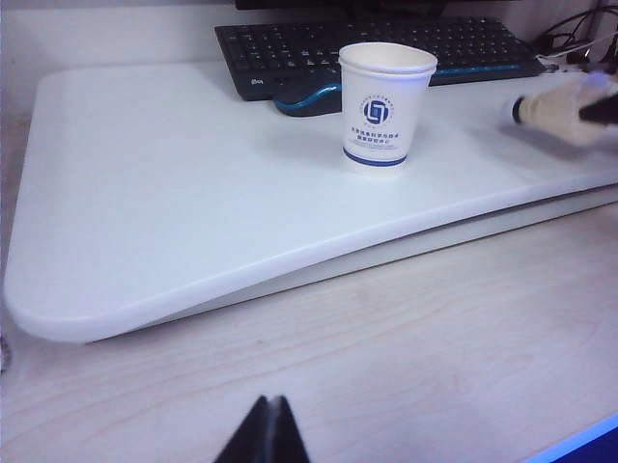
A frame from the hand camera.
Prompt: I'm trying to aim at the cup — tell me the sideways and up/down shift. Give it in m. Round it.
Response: right: 0.06m; up: 0.00m

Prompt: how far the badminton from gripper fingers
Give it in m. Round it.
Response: 0.40m

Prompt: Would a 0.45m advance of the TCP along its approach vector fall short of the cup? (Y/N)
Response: N

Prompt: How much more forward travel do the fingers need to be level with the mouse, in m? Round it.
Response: 0.40m

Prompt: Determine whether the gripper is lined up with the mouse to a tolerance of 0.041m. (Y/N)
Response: Y

